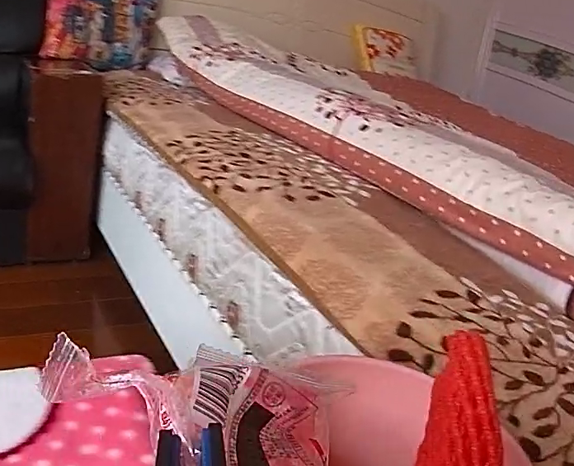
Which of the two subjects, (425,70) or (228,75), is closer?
(228,75)

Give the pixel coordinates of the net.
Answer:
(455, 454)

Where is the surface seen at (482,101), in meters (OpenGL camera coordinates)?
(1.227, 0.838, -2.931)

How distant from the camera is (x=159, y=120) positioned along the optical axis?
3.561ft

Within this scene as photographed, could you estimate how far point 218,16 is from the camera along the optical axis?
6.063 ft

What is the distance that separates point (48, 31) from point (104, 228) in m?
0.699

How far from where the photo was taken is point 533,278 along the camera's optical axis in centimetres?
62.8

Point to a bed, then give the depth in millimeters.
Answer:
[476, 231], 693 millimeters

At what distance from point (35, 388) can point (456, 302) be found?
439 mm

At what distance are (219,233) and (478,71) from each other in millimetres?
2681

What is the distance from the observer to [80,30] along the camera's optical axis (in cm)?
145.2

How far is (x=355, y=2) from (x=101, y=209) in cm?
154.4

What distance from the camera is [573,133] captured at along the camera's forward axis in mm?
2443

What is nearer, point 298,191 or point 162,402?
point 162,402

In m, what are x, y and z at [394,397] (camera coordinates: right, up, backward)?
(0.088, -0.125, -0.379)

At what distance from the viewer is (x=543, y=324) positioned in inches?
21.16

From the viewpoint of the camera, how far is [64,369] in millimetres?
163

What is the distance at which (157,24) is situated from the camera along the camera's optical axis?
1648 mm
